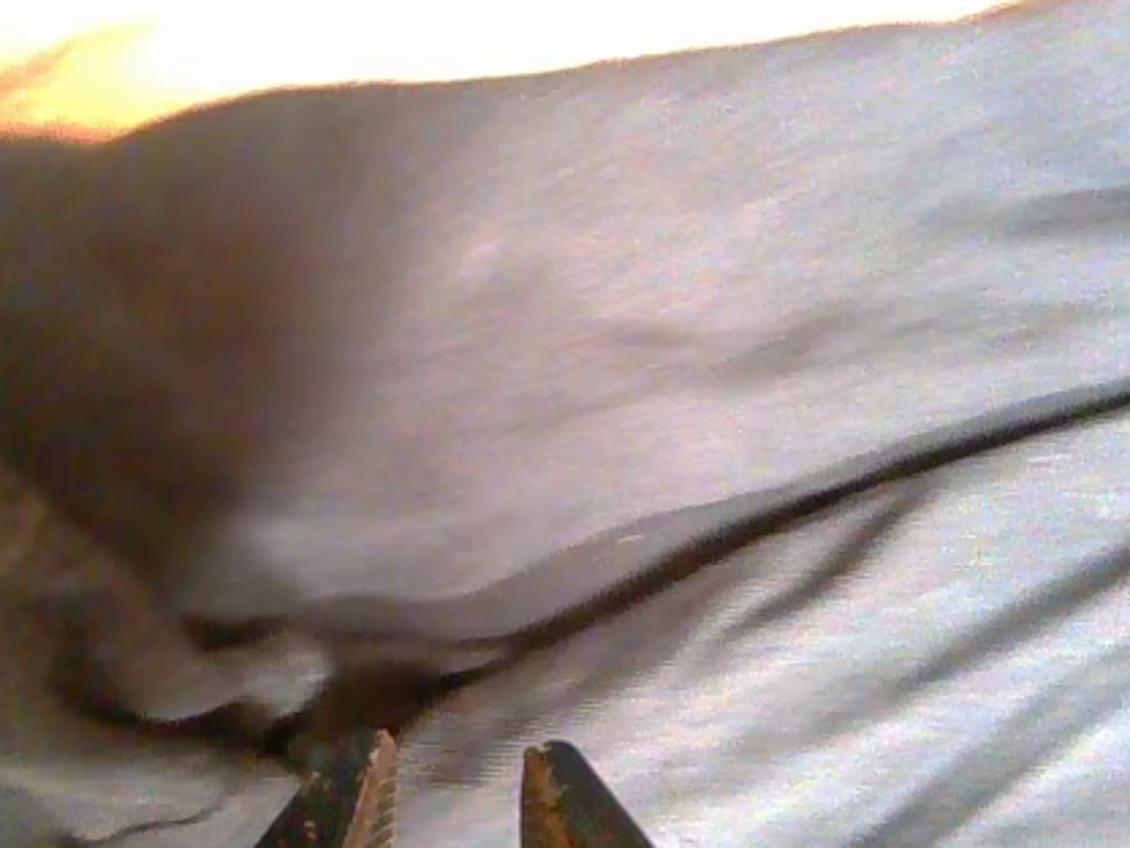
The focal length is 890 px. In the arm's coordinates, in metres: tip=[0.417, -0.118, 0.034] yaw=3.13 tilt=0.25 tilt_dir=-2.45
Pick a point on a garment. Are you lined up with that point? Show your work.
Garment: pixel (319, 368)
Spot straight below the gripper: (415, 633)
Offset right in the image ~ -0.011 m
Offset up in the image ~ 0.038 m
Image right, in the arm's axes = (cos(yaw), sin(yaw)) = (cos(3.13), sin(3.13)) = (-1.000, 0.012)
Image up, in the arm's axes = (-sin(yaw), cos(yaw)) = (-0.012, -1.000)
Move = offset right * image right + offset up * image up = -0.011 * (-1.000, 0.012) + 0.038 * (-0.012, -1.000) = (0.011, -0.038) m
Target = tip + move = (0.417, -0.118) + (0.011, -0.038) = (0.428, -0.156) m
Distance to move = sqrt(0.011**2 + (-0.038)**2) = 0.040 m
Lined up (within 0.02 m)? 0.040 >= 0.02, so no
